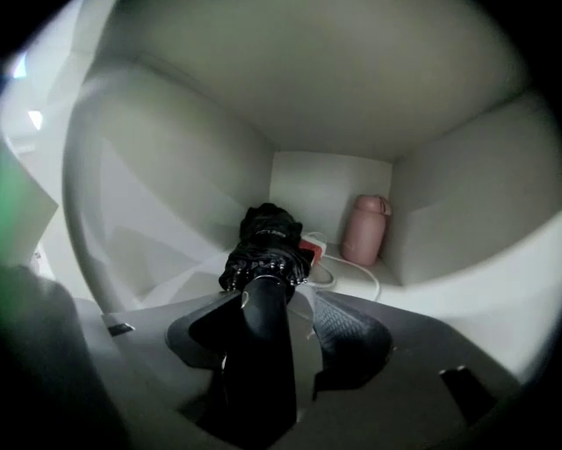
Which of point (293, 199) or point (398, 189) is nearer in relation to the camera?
point (398, 189)

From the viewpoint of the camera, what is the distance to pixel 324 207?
1.041ft

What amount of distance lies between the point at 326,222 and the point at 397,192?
0.577 ft

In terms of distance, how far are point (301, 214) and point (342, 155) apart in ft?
0.592

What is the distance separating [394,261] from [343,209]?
161 millimetres

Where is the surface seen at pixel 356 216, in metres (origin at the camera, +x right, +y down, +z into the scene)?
(0.150, -0.014, 0.243)

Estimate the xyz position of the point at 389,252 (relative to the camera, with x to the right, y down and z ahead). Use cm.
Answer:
(21.6, 5.7, 21.7)

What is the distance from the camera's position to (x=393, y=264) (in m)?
0.191

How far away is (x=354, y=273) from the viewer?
19.3cm

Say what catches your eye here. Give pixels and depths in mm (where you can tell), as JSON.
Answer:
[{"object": "red-and-white block", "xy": [313, 247]}, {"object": "pink bottle", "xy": [365, 230], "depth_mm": 229}, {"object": "black folded umbrella", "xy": [263, 245]}]

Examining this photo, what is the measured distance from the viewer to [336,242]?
316 mm

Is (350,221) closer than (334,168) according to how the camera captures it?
Yes

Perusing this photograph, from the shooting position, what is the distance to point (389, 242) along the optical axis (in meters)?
0.226

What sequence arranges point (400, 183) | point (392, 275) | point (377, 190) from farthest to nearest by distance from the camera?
point (377, 190) → point (400, 183) → point (392, 275)

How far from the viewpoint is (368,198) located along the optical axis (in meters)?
0.232

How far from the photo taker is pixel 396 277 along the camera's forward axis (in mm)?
175

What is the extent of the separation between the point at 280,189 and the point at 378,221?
9.49 inches

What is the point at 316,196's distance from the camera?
31.9 cm
